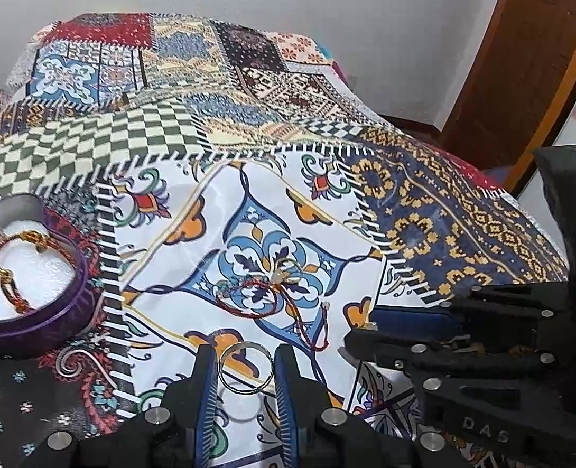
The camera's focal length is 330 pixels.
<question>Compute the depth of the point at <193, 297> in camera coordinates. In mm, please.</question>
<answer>177 mm.</answer>
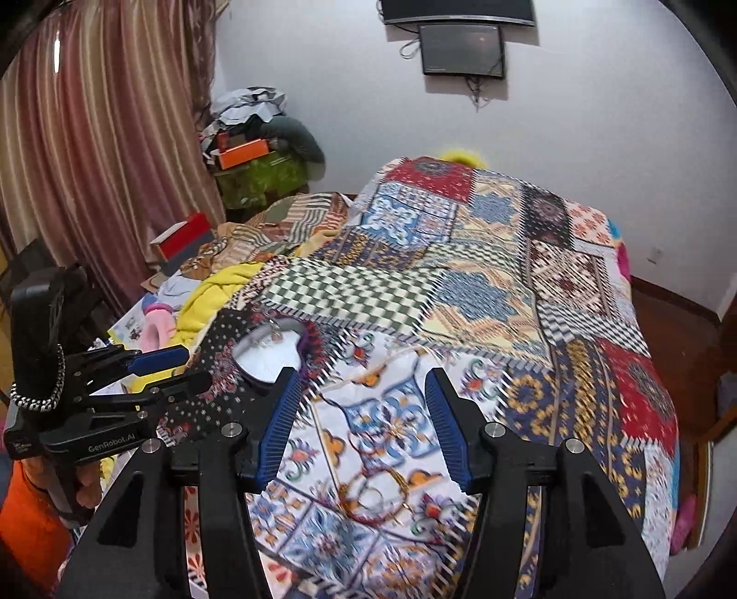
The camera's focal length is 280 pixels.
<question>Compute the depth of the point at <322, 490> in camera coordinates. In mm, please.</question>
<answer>222 mm.</answer>
